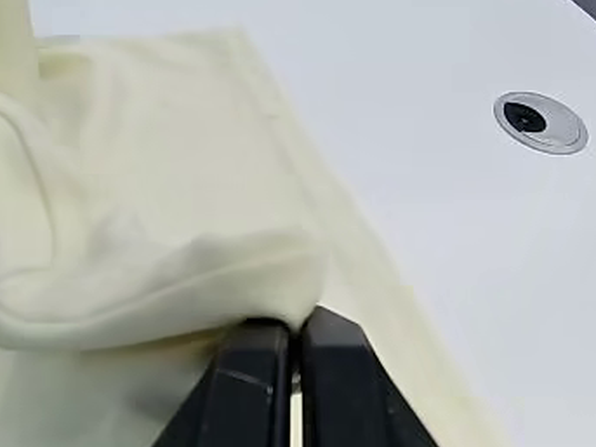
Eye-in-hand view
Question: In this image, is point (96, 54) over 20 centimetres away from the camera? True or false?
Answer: true

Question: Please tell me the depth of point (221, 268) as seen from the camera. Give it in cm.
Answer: 9 centimetres

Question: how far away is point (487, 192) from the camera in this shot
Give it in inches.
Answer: 11 inches

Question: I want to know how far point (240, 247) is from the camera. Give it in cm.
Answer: 9 centimetres

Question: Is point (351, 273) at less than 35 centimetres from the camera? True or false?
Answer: true

